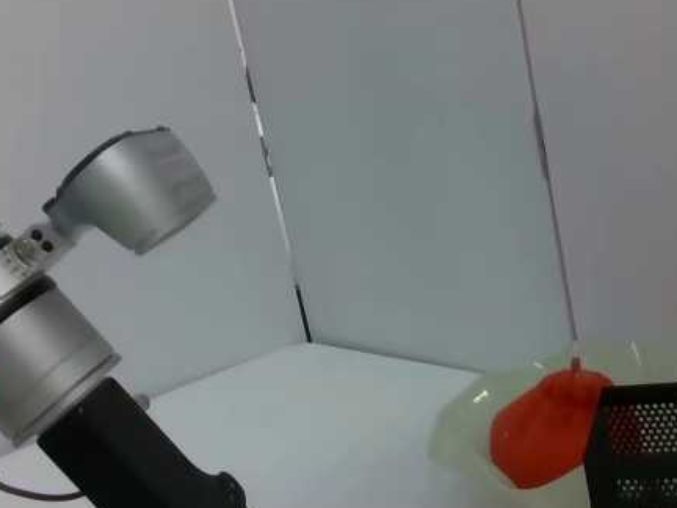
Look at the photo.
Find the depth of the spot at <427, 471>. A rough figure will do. Somewhere near 63 cm.
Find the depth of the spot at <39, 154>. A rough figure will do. Somewhere near 89 cm.
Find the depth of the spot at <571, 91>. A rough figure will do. Somewhere near 63 cm.
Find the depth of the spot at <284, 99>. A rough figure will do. Somewhere near 94 cm.
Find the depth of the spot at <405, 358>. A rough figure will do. Somewhere near 89 cm.
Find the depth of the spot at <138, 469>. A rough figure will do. Somewhere near 37 cm.
